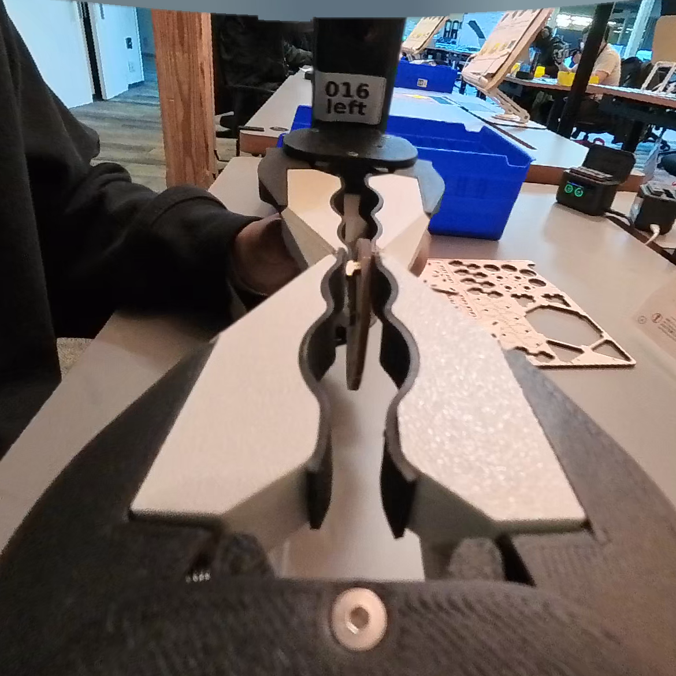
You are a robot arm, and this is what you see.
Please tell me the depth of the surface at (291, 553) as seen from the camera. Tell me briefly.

It's roughly 8.5 in from the lens.

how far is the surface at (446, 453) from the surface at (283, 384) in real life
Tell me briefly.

Straight line: 1.2 in.

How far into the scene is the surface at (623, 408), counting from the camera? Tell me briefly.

Roughly 12.3 in from the viewpoint.

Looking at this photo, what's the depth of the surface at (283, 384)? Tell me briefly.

Depth: 3.4 in.

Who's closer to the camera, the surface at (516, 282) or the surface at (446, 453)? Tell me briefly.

the surface at (446, 453)

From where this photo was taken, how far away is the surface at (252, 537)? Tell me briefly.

About 2.7 in from the camera.

